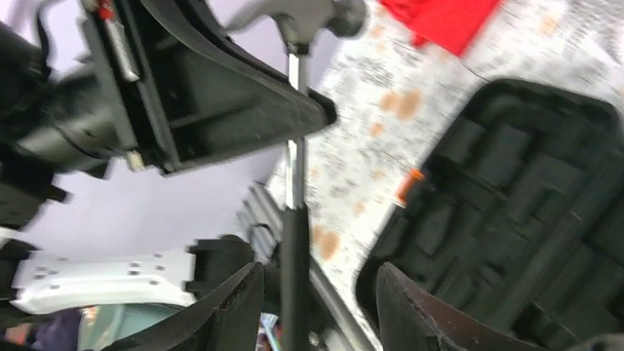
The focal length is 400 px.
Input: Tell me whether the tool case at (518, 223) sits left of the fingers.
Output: No
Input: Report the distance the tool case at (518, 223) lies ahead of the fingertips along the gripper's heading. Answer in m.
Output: Approx. 0.11 m.
